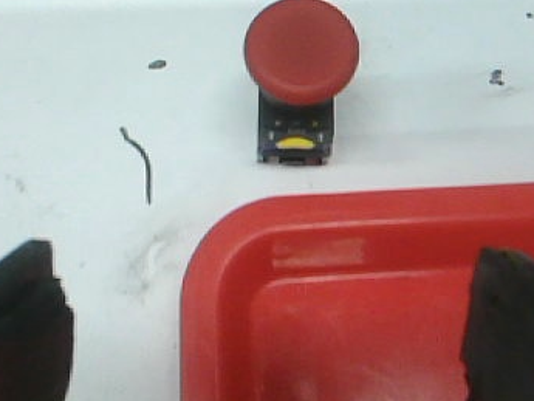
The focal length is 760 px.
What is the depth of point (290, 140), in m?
0.28
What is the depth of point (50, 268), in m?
0.10
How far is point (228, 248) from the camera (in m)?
0.27
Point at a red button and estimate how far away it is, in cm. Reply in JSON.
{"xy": [301, 42], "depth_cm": 25.1}
